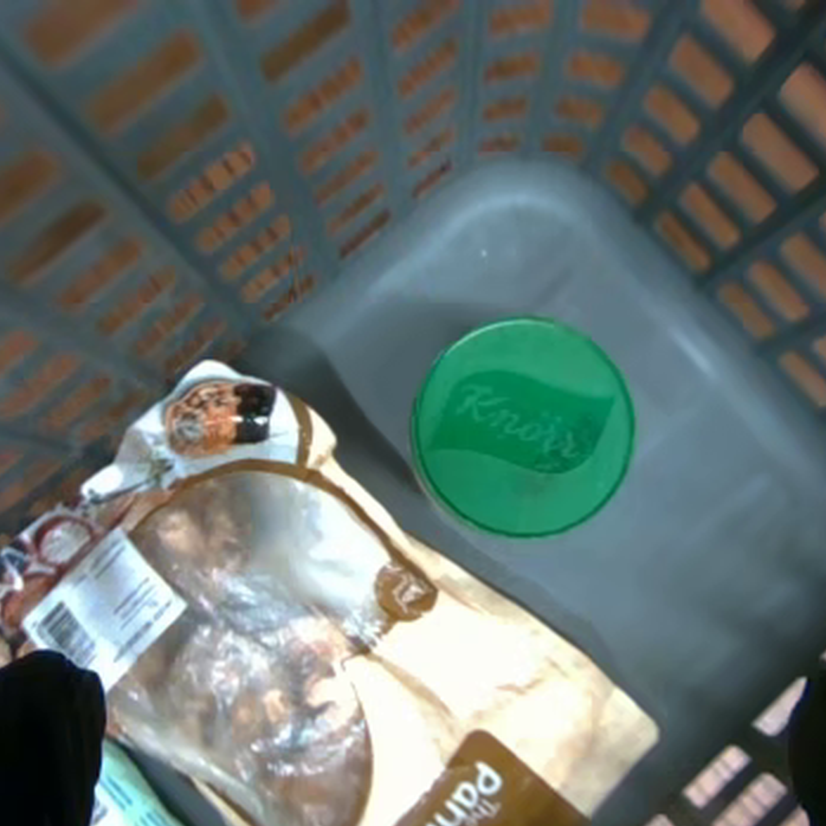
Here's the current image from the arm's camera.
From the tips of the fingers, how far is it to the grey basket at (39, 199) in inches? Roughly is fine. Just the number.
5

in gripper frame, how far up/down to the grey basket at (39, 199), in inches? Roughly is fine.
up 2

